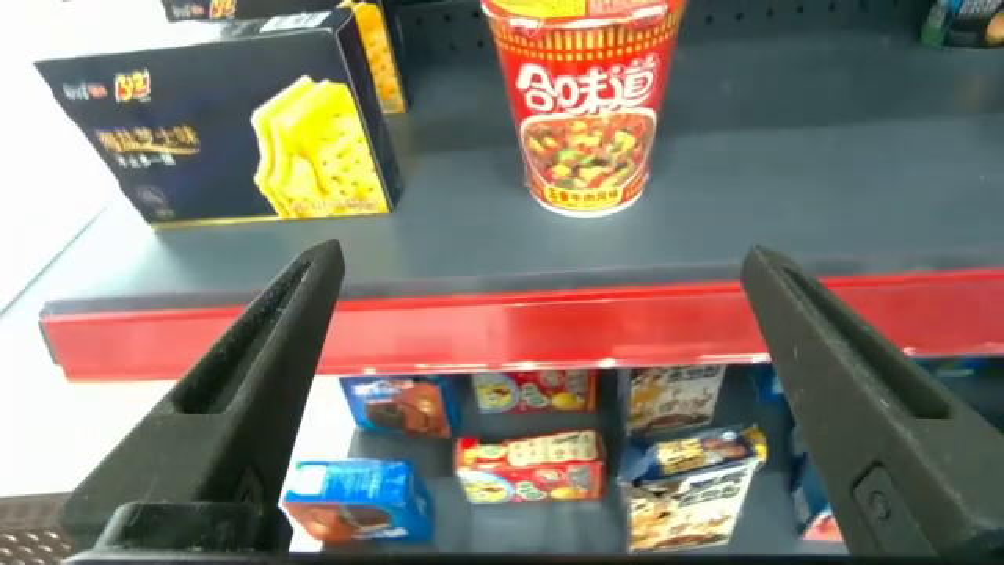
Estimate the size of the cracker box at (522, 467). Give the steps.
Physical span ≈ 14.7 cm
Edge pixels: (455, 472), (602, 463)
Apparent span = √((602 − 455)² + (472 − 463)²) = 147 px
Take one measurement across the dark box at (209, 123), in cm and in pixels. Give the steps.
Physical span ≈ 15.8 cm
Edge pixels: (84, 134), (378, 109)
Apparent span = √((378 − 84)² + (134 − 109)²) = 295 px
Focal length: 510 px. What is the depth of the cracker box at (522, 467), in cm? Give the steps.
Distance = focal length × physical span / apparent span = 510 × 14.7 / 147 = 51.0 cm
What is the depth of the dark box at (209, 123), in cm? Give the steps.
Distance = focal length × physical span / apparent span = 510 × 15.8 / 295 = 27.3 cm
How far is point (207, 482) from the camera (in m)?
0.067
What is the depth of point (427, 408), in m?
0.600
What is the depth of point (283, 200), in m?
0.293
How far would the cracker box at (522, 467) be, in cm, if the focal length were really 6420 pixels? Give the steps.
Distance = focal length × physical span / apparent span = 6420 × 14.7 / 147 = 642.0 cm
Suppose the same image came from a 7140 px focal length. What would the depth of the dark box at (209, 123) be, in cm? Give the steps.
Distance = focal length × physical span / apparent span = 7140 × 15.8 / 295 = 382.4 cm
